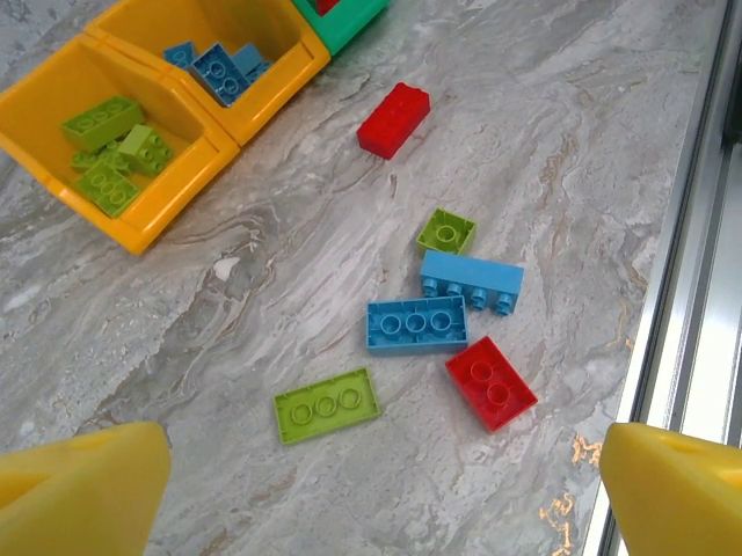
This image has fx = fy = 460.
| TCP to the lime green brick at x=143, y=150 along tool axis | 326mm |
| the red lego at x=488, y=381 L/R | right |
| the red lego at x=488, y=381 depth | 268mm |
| the lime green brick at x=143, y=150 side relative to gripper (left/right) | left |
| gripper-frame vertical shift to the lime green brick at x=143, y=150 | up: 5mm |
